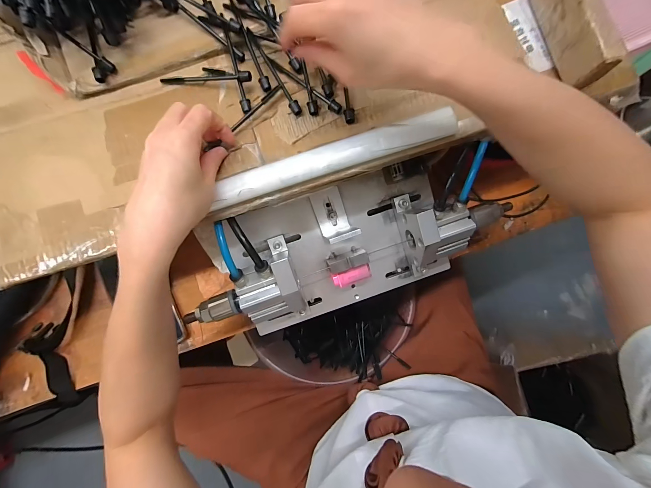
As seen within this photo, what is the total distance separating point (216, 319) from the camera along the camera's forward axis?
0.328 m

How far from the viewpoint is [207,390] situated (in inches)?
17.82

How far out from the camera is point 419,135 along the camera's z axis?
10.88 inches

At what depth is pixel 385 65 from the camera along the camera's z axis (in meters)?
0.194

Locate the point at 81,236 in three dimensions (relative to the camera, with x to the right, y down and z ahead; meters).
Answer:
(-0.242, -0.007, 0.281)

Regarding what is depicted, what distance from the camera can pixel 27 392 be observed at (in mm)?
382

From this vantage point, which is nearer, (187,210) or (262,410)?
(187,210)

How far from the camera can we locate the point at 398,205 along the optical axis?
36.1 centimetres

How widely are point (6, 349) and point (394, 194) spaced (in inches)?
21.99

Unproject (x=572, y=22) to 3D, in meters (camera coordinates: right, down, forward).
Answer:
(0.232, -0.208, 0.265)

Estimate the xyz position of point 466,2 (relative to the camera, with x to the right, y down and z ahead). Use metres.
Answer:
(0.151, -0.259, 0.302)

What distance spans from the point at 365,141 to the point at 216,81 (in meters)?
0.171

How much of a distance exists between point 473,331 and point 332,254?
0.338m

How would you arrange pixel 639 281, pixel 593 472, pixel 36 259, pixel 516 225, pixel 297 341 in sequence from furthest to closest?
pixel 297 341 > pixel 516 225 > pixel 36 259 > pixel 639 281 > pixel 593 472

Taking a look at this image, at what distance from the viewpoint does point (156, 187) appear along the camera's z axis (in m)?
0.203

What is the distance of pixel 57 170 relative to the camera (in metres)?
0.291

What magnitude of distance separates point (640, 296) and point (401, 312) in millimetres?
388

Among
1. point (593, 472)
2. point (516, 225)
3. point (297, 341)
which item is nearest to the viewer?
point (593, 472)

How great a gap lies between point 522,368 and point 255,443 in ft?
1.973

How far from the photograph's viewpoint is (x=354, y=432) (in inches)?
15.54

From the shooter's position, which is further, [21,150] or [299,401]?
[299,401]

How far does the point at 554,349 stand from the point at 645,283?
0.552m

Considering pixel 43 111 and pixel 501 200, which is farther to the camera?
pixel 501 200
